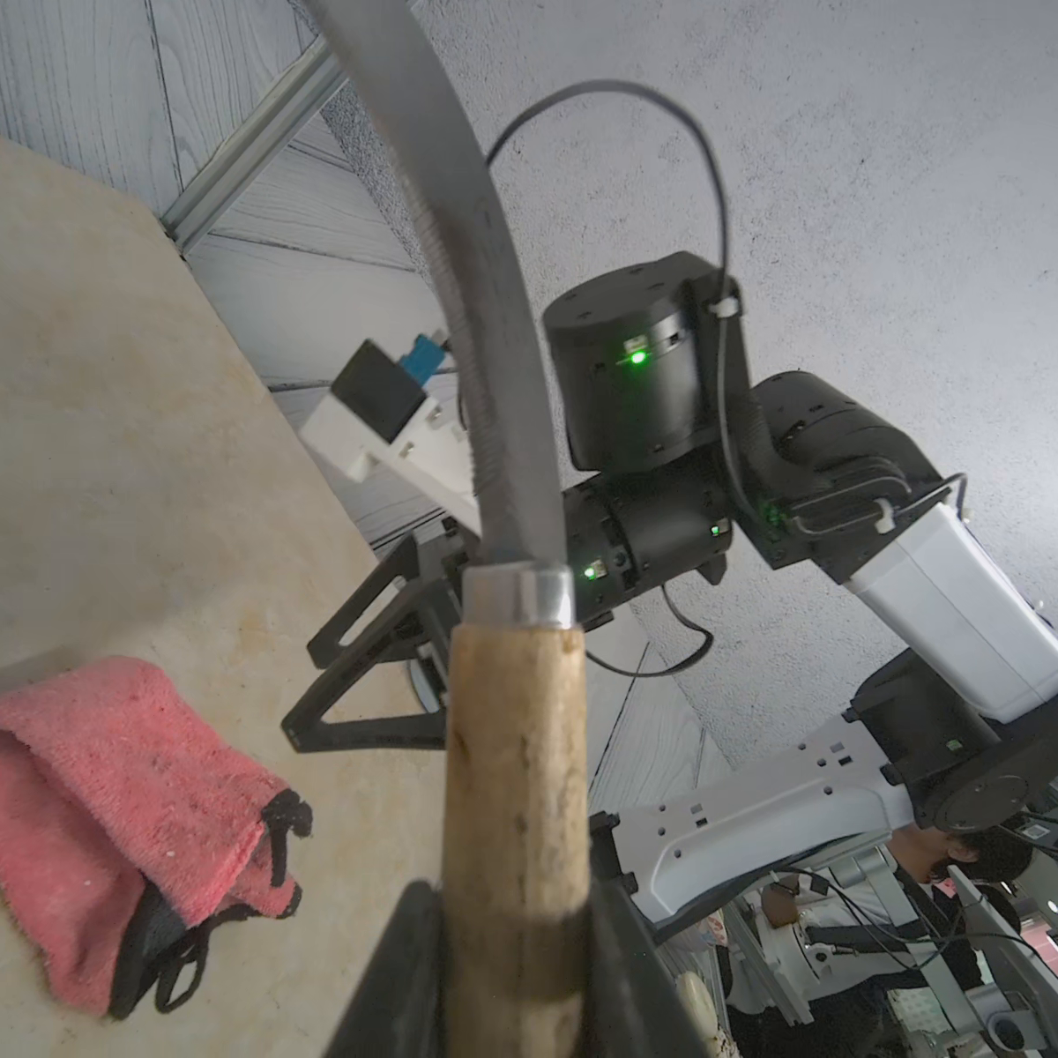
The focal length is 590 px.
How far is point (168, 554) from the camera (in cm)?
42.1
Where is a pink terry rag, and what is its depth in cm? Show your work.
Pixel: (118, 809)
Endpoints: (65, 673), (206, 948)
Apparent size = √((206 − 65)² + (948 − 673)²) = 309 px
Physical size ≈ 14.3 cm
Depth = focal length × physical size ÷ apparent size = 590 × 14.3 ÷ 309 = 27.3 cm
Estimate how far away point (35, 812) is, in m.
0.262
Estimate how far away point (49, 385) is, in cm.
40.3
